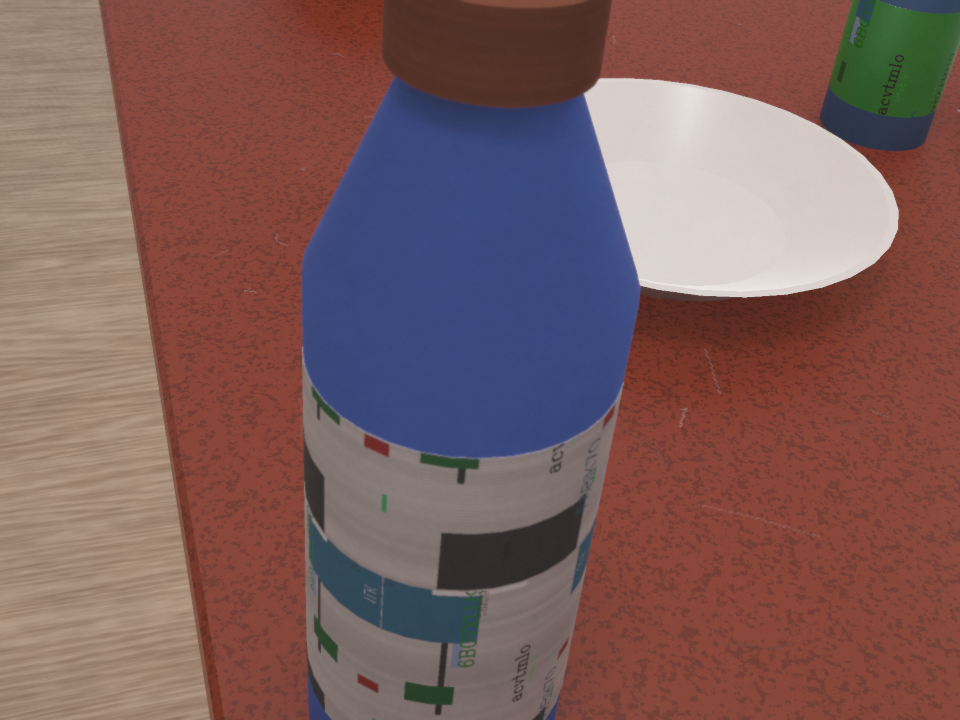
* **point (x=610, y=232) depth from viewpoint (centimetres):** 16.6
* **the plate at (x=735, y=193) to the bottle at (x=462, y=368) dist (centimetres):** 28.8
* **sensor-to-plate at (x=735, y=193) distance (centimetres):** 42.3
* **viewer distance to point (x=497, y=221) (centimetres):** 15.4
